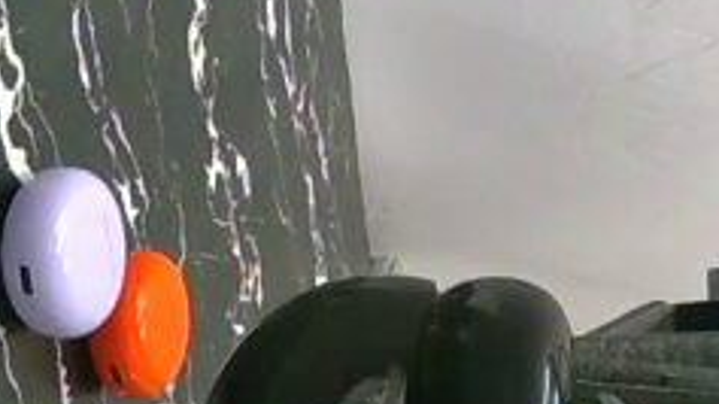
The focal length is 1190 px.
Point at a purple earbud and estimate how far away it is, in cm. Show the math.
Pixel: (65, 250)
Edges: (63, 168), (63, 335)
Size in the image = 335 - 168 = 167 px
Real size: about 4.8 cm
Depth = focal length * real size / size in the image = 1190 * 4.8 / 167 = 34.2 cm
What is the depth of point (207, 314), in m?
0.496
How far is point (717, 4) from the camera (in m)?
0.740
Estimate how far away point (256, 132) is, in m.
0.562
